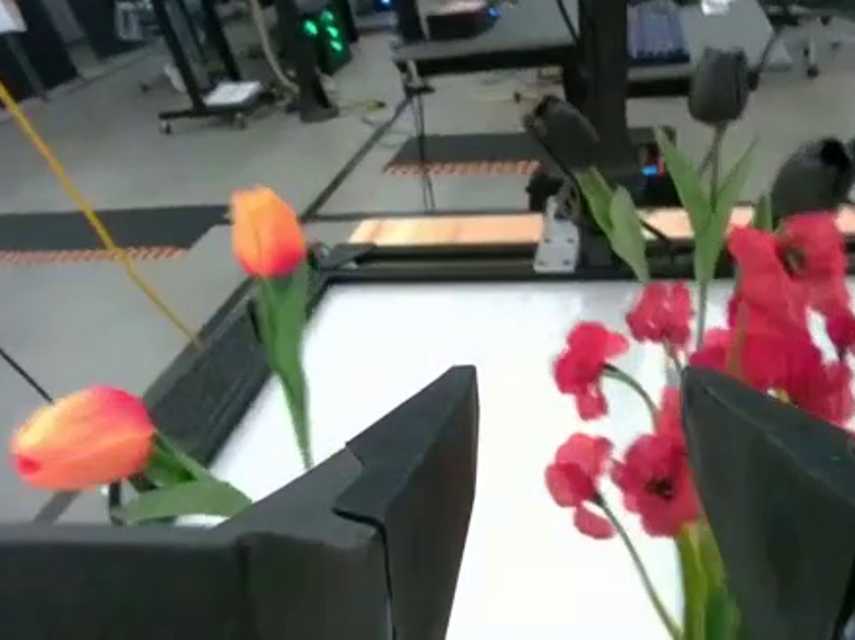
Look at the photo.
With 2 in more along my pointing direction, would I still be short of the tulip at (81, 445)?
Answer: Yes.
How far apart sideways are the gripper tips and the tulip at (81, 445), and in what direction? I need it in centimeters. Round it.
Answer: 17 left
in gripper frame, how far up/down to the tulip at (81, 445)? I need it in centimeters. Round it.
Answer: 7 down
